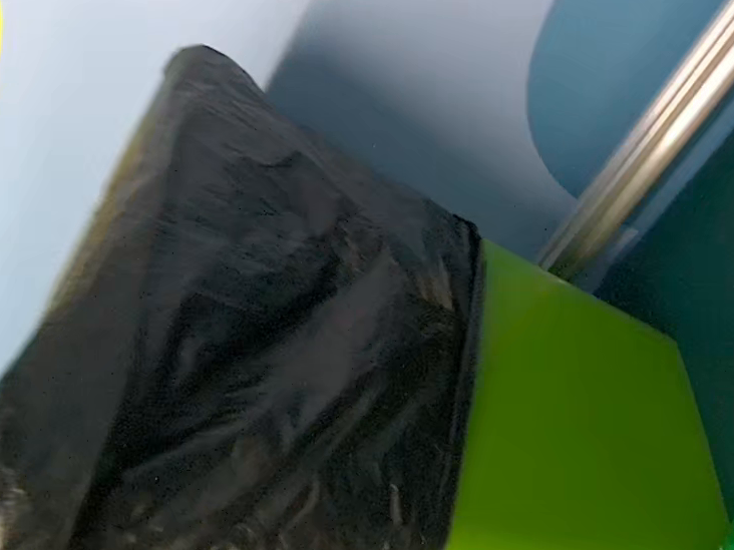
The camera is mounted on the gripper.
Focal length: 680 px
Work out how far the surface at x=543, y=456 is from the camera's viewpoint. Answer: 0.359 m
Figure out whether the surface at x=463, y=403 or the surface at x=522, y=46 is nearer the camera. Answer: the surface at x=463, y=403
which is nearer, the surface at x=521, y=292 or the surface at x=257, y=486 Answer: the surface at x=257, y=486
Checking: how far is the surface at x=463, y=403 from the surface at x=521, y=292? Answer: 0.113 m
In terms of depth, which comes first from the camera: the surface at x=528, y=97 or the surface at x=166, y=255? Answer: the surface at x=166, y=255
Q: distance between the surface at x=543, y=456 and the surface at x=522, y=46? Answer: 0.300 m
